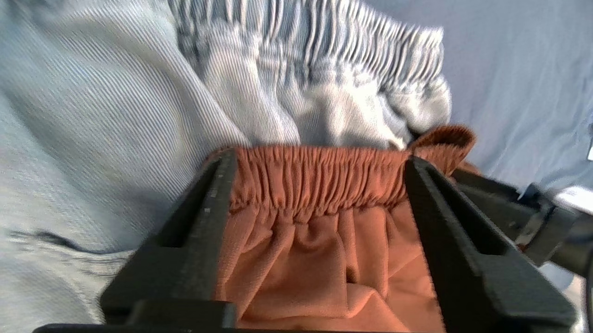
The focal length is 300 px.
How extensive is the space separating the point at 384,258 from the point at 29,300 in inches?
6.77

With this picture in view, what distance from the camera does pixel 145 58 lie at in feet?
0.36

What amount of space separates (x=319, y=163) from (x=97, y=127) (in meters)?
0.09

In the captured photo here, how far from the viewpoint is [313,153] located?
0.14 m

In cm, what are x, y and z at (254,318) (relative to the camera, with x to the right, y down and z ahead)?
(-2.0, 7.1, 14.2)

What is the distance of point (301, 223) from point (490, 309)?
0.341ft

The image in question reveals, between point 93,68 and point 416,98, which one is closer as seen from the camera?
point 93,68

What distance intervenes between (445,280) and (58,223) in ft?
0.43

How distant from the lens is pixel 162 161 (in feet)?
0.41

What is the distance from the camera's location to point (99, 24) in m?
0.10

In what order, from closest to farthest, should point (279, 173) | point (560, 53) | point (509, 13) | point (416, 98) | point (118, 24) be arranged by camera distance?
1. point (118, 24)
2. point (279, 173)
3. point (416, 98)
4. point (509, 13)
5. point (560, 53)

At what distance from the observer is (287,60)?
149 millimetres

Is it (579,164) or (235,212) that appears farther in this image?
(579,164)

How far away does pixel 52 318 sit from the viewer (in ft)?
0.41

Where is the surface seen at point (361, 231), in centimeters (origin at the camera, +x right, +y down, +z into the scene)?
(3.8, 3.6, 17.5)

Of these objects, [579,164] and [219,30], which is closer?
[219,30]

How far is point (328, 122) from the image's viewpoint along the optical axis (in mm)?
168

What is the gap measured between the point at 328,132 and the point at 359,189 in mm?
37

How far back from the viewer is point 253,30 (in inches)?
5.28

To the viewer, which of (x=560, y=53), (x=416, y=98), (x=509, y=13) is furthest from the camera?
(x=560, y=53)

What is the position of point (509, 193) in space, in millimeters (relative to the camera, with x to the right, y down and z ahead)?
(175, 20, 243)

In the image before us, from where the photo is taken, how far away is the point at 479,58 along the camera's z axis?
13.59 inches

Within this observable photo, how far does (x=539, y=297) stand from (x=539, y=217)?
7.49 inches
